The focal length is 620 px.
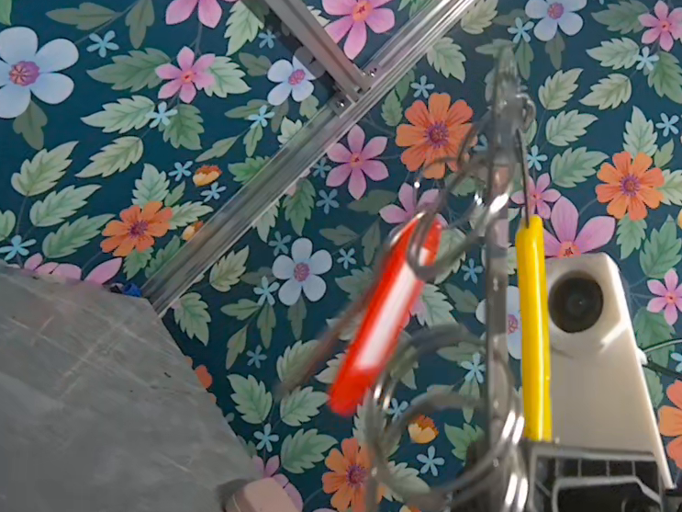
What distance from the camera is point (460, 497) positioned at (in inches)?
3.59

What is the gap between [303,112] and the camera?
35.26 inches

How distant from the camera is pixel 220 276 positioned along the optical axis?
0.963 metres

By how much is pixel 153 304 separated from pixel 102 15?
419mm

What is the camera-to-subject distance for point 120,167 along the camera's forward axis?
0.784 m

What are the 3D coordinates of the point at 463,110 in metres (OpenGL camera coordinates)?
(0.175, 0.193, -0.857)

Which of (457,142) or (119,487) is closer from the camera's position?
(119,487)

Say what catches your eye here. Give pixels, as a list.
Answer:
- red tag (386,321)

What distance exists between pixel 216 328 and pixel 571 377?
0.770 m

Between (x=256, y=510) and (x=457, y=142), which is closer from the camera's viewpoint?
(x=256, y=510)

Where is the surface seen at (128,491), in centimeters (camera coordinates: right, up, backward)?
(-17.7, -19.6, -63.7)

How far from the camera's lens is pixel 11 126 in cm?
67.2

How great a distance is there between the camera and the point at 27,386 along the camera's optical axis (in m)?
0.647

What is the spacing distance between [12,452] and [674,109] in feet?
2.529

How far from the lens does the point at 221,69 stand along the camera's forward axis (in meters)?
0.763

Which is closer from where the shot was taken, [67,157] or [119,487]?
[119,487]

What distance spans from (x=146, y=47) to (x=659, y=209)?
0.611 m

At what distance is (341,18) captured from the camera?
805 millimetres
